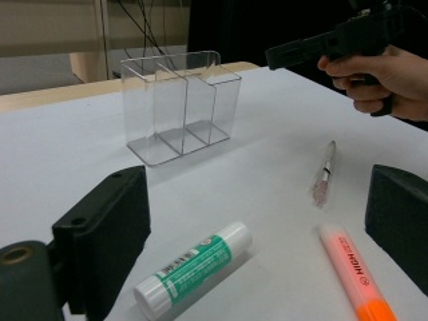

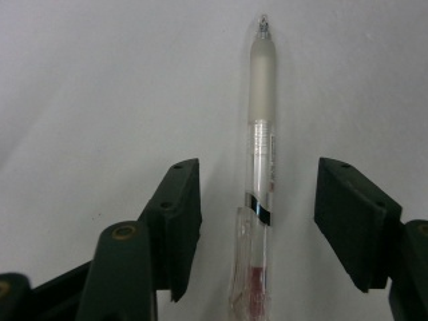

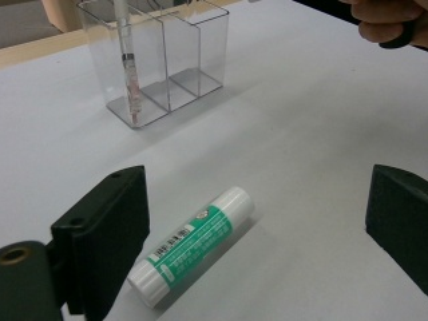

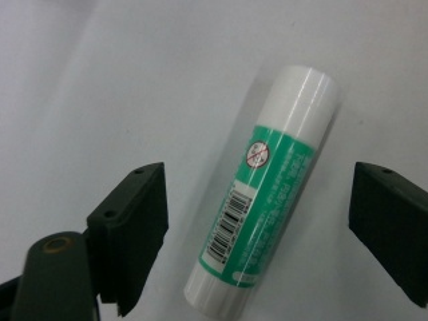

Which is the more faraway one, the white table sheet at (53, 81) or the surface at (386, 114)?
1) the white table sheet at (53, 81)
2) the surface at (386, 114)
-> 1
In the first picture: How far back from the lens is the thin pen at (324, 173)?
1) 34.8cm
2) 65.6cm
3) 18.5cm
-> 1
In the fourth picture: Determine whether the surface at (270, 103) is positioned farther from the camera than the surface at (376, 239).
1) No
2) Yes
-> 2
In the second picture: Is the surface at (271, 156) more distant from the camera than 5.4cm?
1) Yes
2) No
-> 1
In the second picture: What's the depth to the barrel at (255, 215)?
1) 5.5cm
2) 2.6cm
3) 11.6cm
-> 3
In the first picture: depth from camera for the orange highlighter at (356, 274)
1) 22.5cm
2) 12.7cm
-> 1
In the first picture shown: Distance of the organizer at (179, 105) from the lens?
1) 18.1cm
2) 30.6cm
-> 2
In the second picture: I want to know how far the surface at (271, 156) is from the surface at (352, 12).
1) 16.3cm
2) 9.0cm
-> 2
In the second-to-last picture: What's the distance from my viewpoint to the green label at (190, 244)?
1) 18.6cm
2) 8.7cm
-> 1
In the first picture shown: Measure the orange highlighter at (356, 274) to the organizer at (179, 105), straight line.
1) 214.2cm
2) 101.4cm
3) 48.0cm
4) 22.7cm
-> 4
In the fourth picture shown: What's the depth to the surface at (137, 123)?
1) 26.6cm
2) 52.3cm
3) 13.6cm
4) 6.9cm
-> 3
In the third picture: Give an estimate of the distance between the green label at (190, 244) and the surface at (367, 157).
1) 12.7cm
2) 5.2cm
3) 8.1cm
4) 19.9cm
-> 4
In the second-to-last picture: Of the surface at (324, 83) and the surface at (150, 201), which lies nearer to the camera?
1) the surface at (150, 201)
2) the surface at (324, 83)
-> 1
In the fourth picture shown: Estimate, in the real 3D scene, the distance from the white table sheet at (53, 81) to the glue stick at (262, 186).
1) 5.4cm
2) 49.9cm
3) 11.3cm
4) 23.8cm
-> 3
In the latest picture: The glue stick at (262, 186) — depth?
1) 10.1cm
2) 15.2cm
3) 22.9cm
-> 1
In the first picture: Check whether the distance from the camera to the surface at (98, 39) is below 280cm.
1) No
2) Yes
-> 2
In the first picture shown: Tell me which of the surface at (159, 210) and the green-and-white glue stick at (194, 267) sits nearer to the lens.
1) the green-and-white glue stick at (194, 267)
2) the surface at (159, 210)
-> 1
